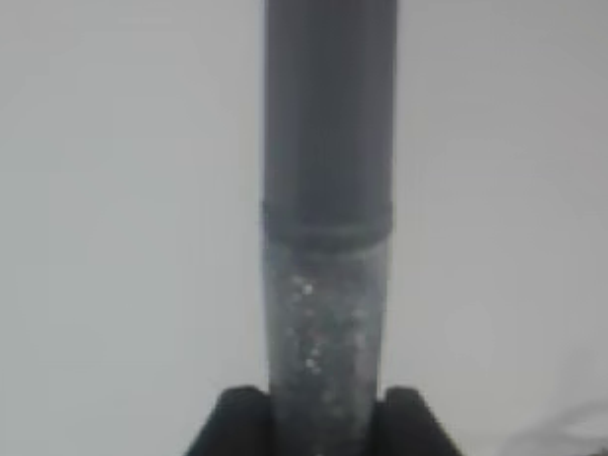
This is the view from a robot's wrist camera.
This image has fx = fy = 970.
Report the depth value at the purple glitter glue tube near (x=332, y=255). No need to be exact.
About 98 mm.

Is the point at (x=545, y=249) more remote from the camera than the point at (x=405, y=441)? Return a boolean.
True

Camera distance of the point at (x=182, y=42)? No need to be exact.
It's roughly 658 mm from the lens.

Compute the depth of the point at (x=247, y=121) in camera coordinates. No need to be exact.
That's 577 mm.

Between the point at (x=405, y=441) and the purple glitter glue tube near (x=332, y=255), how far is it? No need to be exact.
Best guess: 21 mm.

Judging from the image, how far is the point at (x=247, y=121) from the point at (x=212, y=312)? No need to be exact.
~175 mm

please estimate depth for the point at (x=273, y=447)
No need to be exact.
The depth is 107 mm.

